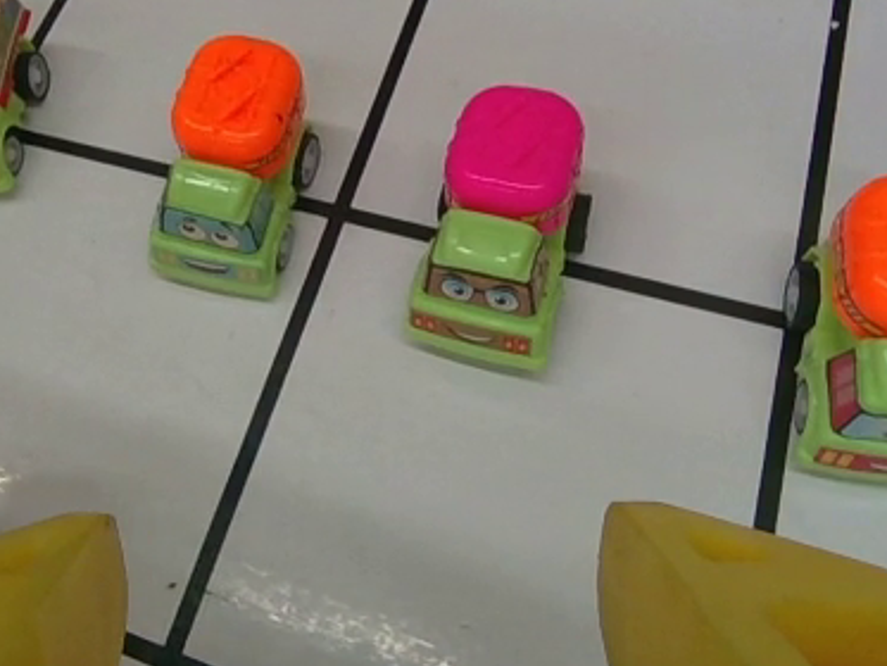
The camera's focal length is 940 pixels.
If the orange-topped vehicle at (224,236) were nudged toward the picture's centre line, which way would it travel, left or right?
right
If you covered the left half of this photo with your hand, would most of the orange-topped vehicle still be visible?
no
